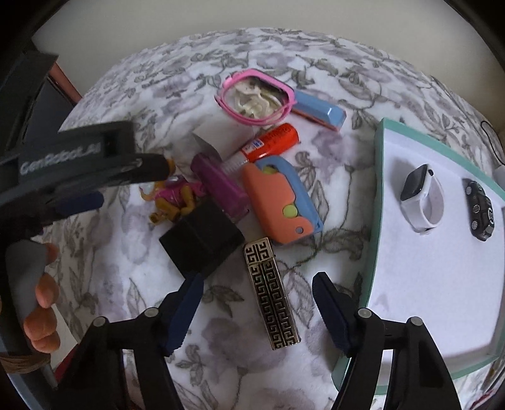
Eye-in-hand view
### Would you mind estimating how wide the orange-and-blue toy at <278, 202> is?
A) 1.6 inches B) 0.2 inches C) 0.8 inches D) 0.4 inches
A

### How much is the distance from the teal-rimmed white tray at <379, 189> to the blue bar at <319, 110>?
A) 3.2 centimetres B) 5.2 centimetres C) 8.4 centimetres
C

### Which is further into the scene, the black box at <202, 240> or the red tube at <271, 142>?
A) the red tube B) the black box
A

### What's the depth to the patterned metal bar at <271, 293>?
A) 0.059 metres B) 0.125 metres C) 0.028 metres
B

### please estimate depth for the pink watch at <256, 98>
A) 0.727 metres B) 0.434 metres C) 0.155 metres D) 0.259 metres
C

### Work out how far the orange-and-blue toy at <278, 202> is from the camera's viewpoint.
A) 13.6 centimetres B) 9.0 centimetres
A

